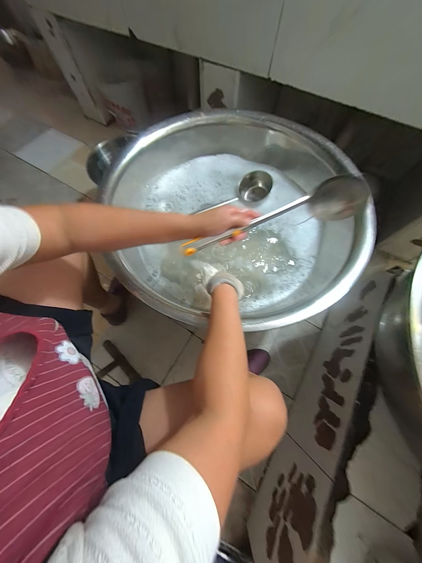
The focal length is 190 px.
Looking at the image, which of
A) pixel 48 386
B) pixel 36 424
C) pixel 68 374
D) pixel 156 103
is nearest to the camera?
pixel 36 424

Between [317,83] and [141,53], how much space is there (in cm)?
81.9

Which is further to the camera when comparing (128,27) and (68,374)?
(128,27)

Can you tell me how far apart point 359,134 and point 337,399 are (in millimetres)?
1113

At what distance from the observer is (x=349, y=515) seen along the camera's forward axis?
1.172 feet

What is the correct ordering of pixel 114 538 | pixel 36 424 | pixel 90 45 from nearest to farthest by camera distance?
pixel 114 538
pixel 36 424
pixel 90 45

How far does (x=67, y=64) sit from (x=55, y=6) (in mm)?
192

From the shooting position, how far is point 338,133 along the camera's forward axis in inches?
34.82

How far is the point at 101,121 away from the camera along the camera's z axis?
1.094m

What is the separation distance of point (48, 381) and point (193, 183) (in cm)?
69.5

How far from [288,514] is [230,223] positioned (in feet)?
2.249

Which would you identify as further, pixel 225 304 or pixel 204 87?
pixel 204 87

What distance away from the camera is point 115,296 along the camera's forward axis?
704 millimetres

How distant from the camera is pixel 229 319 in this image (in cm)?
31.8

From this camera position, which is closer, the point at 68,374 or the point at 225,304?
the point at 68,374

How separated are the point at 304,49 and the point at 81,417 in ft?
3.119

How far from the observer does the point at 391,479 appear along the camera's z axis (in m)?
0.376

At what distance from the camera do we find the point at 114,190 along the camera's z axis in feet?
1.787

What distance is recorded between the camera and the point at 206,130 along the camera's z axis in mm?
671

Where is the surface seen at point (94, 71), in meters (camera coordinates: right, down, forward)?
(-0.548, -0.991, 0.876)

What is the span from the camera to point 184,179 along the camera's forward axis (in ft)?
2.261

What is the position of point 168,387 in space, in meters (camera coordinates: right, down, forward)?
(-0.085, 0.211, 0.370)

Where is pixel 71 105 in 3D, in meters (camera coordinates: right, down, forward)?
(-0.816, -1.030, 1.085)
